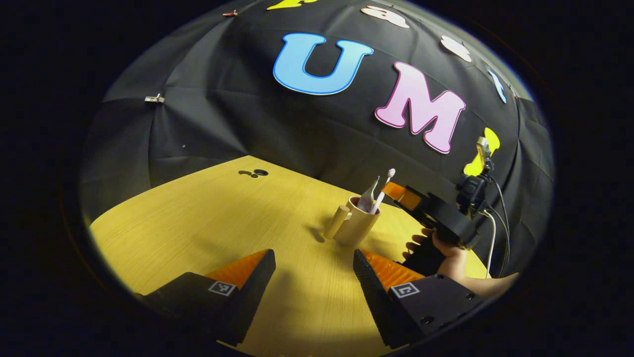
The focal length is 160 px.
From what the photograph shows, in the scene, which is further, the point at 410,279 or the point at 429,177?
the point at 429,177

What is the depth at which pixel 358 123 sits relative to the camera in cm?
48.3

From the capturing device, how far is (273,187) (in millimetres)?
457

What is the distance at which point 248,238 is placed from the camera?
245 mm

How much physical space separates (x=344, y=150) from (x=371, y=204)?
11.73 inches

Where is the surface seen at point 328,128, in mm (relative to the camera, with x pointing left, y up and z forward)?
(-41, 208, 510)

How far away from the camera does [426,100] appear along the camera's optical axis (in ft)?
1.27

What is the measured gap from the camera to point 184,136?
0.44m

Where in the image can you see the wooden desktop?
[208,218]

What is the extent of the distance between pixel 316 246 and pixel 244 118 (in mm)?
548

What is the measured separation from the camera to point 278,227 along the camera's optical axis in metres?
0.30

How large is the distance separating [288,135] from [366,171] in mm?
326

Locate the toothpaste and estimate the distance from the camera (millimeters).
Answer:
(367, 197), 313 millimeters

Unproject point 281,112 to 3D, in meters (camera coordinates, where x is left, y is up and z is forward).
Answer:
(0.125, 0.277, 0.500)

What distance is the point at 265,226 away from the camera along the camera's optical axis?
29.2 centimetres

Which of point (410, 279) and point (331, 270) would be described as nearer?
point (410, 279)

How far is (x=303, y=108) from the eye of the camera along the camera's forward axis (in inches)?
18.93

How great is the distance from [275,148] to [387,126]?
1.379 feet

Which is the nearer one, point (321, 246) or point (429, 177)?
point (321, 246)

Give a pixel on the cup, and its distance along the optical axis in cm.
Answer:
(357, 224), 29.1 cm
